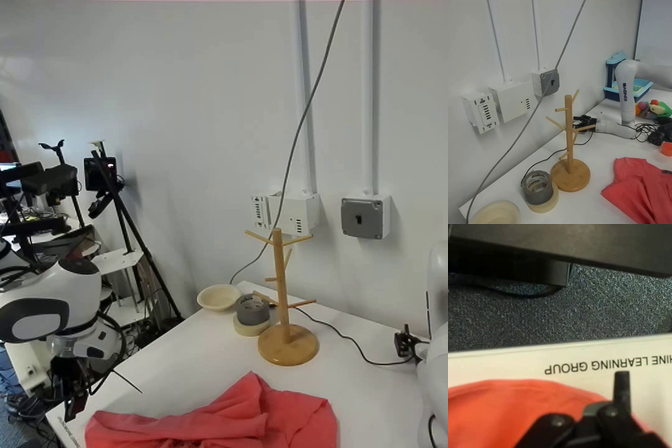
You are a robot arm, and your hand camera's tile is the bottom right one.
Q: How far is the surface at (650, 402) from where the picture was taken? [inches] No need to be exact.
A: 10 inches
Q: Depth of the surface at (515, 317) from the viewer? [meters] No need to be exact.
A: 1.04 meters
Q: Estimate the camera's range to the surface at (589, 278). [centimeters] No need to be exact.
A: 106 centimeters
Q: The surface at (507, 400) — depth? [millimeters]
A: 237 millimeters
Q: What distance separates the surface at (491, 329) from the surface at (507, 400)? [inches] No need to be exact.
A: 32 inches
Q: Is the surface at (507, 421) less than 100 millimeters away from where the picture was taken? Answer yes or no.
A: no
